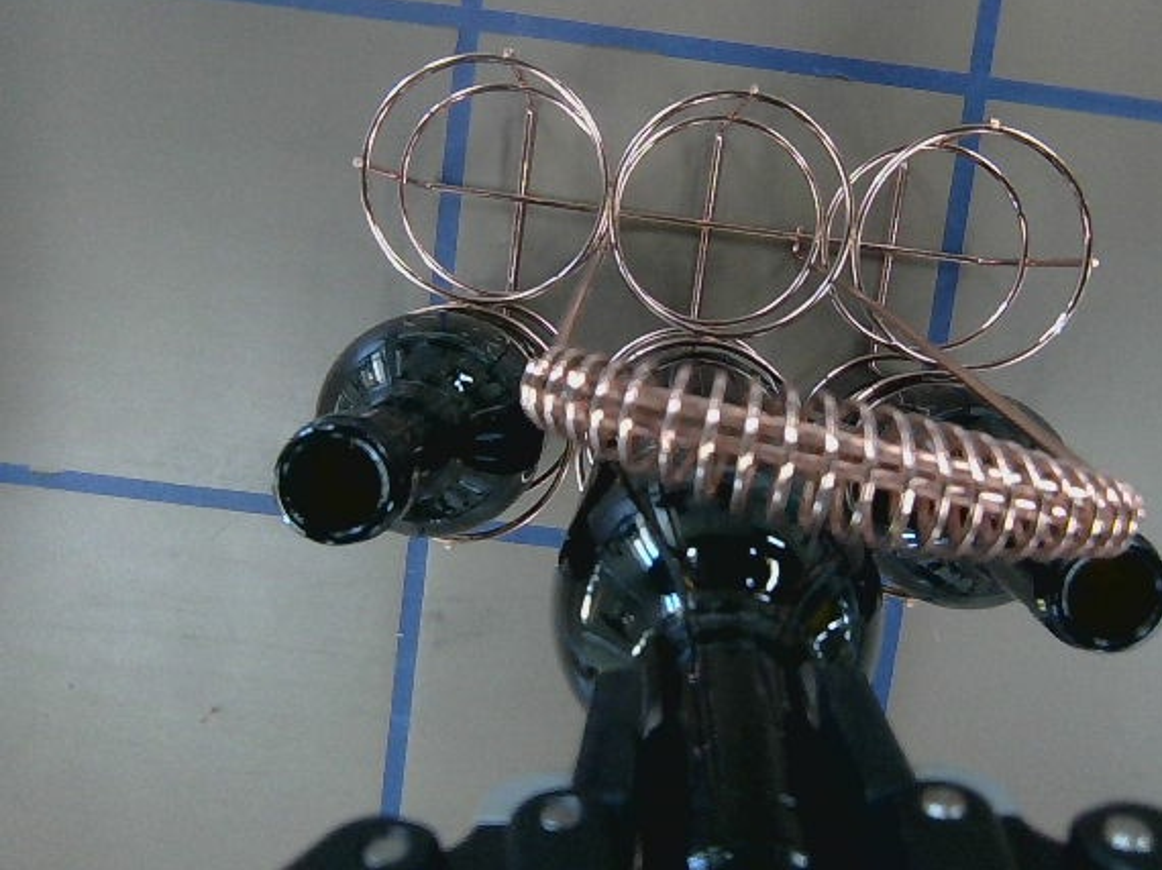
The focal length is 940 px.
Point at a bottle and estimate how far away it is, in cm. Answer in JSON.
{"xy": [418, 443], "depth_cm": 21.7}
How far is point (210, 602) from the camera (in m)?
0.47
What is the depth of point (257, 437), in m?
0.46
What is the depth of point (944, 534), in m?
0.13
